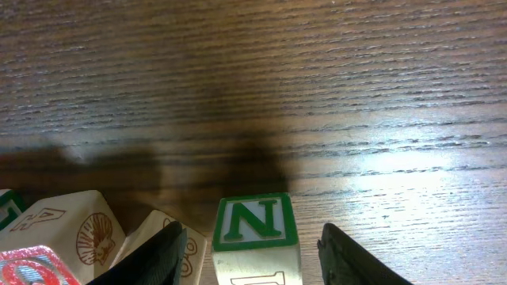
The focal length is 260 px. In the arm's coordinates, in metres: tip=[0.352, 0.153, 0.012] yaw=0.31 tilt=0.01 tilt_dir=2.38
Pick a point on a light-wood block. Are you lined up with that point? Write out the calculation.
Light-wood block: at (256, 241)
Where the gripper would land: (250, 235)
Error right in the picture: about 0.002 m
Error up in the picture: about 0.007 m, after correcting for the viewing angle (in raw pixels, the point is below the landing spot)
Picture right, in the arm's axes = (cos(yaw), sin(yaw)) = (cos(0.31), sin(0.31)) = (0.952, 0.305)
Picture up, in the arm's axes = (-sin(yaw), cos(yaw)) = (-0.305, 0.952)
Move = error right * picture right + error up * picture up = 0.002 * (0.952, 0.305) + 0.007 * (-0.305, 0.952) = (0.000, 0.007) m
New position = tip + move = (0.352, 0.153) + (0.000, 0.007) = (0.352, 0.160) m
Distance to move = sqrt(0.000^2 + 0.007^2) = 0.007 m
Lined up (within 0.02 m)? 0.007 < 0.02, so yes
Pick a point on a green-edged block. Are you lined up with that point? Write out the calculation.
Green-edged block: at (256, 222)
Where the gripper would land: (250, 235)
Error right in the picture: about 0.002 m
Error up in the picture: about 0.007 m
Picture right, in the arm's axes = (cos(yaw), sin(yaw)) = (cos(0.31), sin(0.31)) = (0.952, 0.305)
Picture up, in the arm's axes = (-sin(yaw), cos(yaw)) = (-0.305, 0.952)
Move = error right * picture right + error up * picture up = 0.002 * (0.952, 0.305) + 0.007 * (-0.305, 0.952) = (0.000, 0.007) m
New position = tip + move = (0.352, 0.153) + (0.000, 0.007) = (0.352, 0.160) m
Distance to move = sqrt(0.000^2 + 0.007^2) = 0.007 m
Lined up (within 0.02 m)? 0.007 < 0.02, so yes
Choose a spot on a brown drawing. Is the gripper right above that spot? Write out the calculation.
Brown drawing: at (96, 244)
Where the gripper would land: (250, 235)
Error right in the picture: about -0.060 m
Error up in the picture: about -0.007 m
Picture right, in the arm's axes = (cos(yaw), sin(yaw)) = (cos(0.31), sin(0.31)) = (0.952, 0.305)
Picture up, in the arm's axes = (-sin(yaw), cos(yaw)) = (-0.305, 0.952)
Move = error right * picture right + error up * picture up = -0.060 * (0.952, 0.305) + (-0.007) * (-0.305, 0.952) = (-0.055, -0.025) m
New position = tip + move = (0.352, 0.153) + (-0.055, -0.025) = (0.297, 0.128) m
Distance to move = sqrt((-0.055)^2 + (-0.025)^2) = 0.060 m
Lined up (within 0.02 m)? 0.060 >= 0.02, so no
